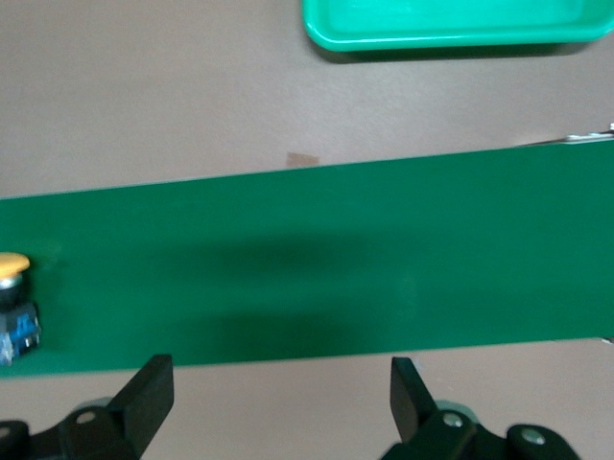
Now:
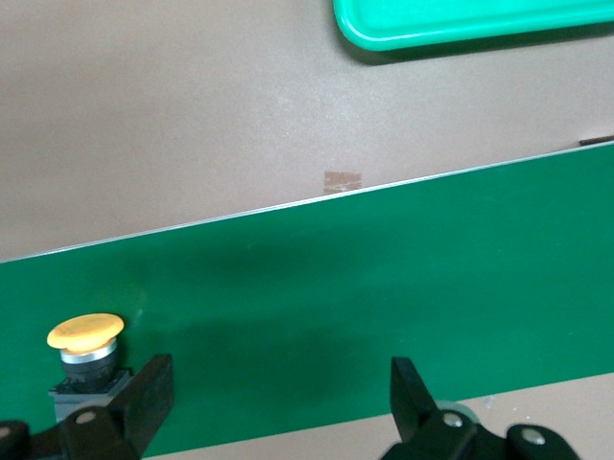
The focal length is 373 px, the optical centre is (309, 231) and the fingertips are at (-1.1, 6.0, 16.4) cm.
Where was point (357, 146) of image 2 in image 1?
[317, 132]
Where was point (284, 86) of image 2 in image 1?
[259, 76]
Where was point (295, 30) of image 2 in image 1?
[272, 27]
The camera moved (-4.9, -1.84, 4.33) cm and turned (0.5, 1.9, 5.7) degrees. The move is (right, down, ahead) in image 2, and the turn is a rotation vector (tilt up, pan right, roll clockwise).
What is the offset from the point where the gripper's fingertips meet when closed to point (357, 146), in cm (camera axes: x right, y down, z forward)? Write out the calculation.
Match in image 1: (317, 132)
Lens distortion: small
Corrected for the turn = (317, 132) rotated by (-0.5, -1.9, -5.7) degrees = (295, 136)
Shift in x = 295 - 357 = -62 px
Pixels from centre = 295 - 309 = -14 px
Depth = (focal length * move right - pixels from centre * move ahead) / shift = (373 * (-4.9) - (-14) * 4.33) / (-62) = (-1827.7 - (-60.62)) / (-62) = -1767.08 / (-62) = 28.5 cm
Right of the camera = (x - centre x) * depth / focal length = (357 - 309) * 28.5 / 373 = 3.7 cm
Down from the camera = (y - centre y) * depth / focal length = (146 - 231) * 28.5 / 373 = -6.5 cm
From the fingertips = (right, down, depth) - fingertips = (3.7, -6.5, 28.5) - (-1.1, 6.0, 16.4) = (4.8, -12.5, 12.1) cm
Between the fingers? no
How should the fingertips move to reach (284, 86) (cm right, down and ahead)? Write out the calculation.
Match in image 1: (259, 76)
Lens distortion: small
Corrected for the turn = (259, 76) rotated by (-0.5, -1.9, -5.7) degrees = (232, 85)
Shift in x = 232 - 284 = -52 px
Pixels from centre = 232 - 309 = -77 px
Depth = (focal length * move right - pixels from centre * move ahead) / shift = (373 * (-4.9) - (-77) * 4.33) / (-52) = (-1827.7 - (-333.41)) / (-52) = -1494.29 / (-52) = 28.7 cm
Right of the camera = (x - centre x) * depth / focal length = (284 - 309) * 28.7 / 373 = -1.9 cm
Down from the camera = (y - centre y) * depth / focal length = (86 - 231) * 28.7 / 373 = -11.2 cm
From the fingertips = (right, down, depth) - fingertips = (-1.9, -11.2, 28.7) - (-1.1, 6.0, 16.4) = (-0.8, -17.2, 12.3) cm
Between the fingers? no
